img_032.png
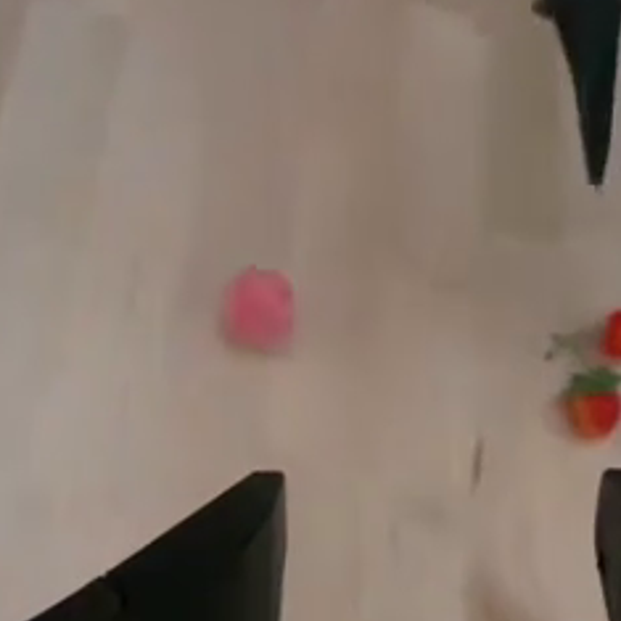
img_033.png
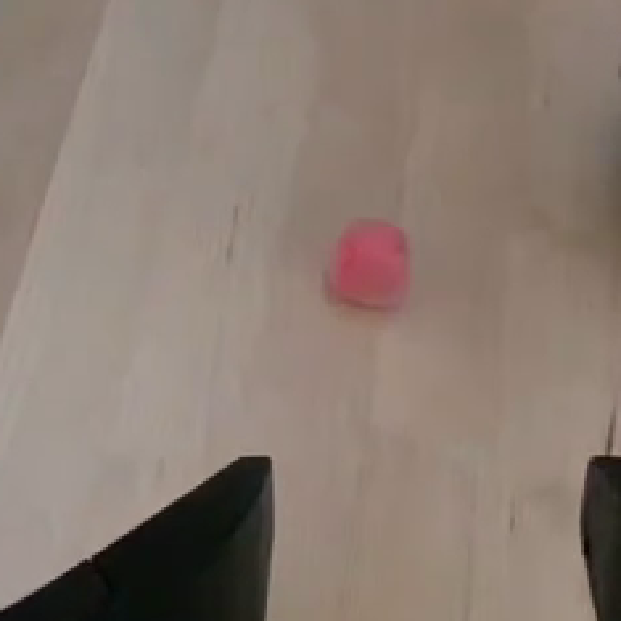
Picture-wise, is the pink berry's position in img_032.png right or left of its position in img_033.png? left
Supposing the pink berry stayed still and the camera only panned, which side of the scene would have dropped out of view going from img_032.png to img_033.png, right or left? right
